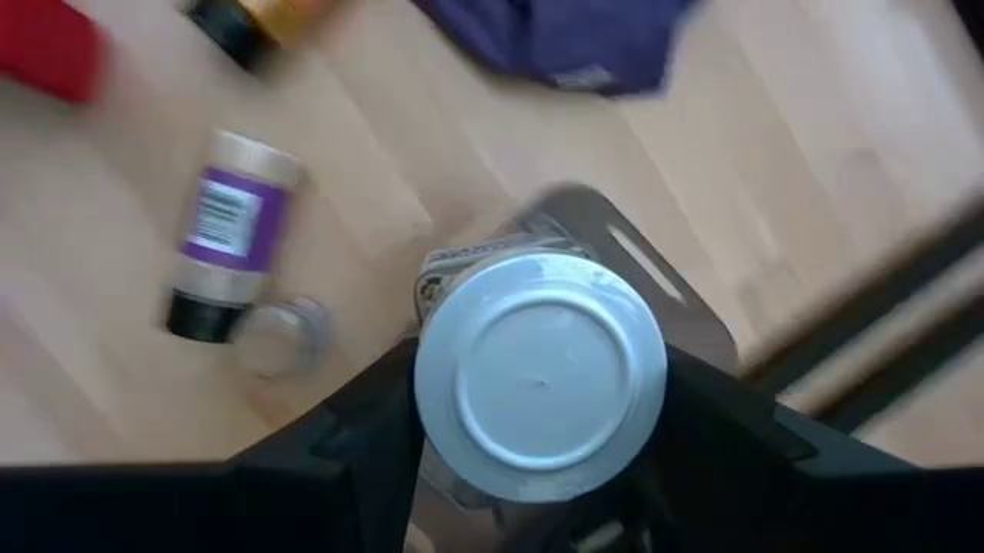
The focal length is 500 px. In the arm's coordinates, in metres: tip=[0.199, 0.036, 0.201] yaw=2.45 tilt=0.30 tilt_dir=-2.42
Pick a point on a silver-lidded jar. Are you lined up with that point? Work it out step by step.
Silver-lidded jar: pixel (538, 374)
Spot straight below the gripper: (539, 360)
Gap right in the picture ≈ -0.005 m
Gap up in the picture ≈ 0.004 m
Picture right, in the arm's axes = (cos(yaw), sin(yaw)) = (cos(2.45), sin(2.45)) = (-0.770, 0.638)
Picture up, in the arm's axes = (-sin(yaw), cos(yaw)) = (-0.638, -0.770)
Move = gap right · picture right + gap up · picture up = -0.005 · (-0.770, 0.638) + 0.004 · (-0.638, -0.770) = (0.001, -0.006) m
Target = tip + move = (0.199, 0.036) + (0.001, -0.006) = (0.200, 0.030) m
Distance to move = √(0.001² + (-0.006)²) = 0.006 m
Lined up (within 0.02 m)? 0.006 < 0.02, so yes
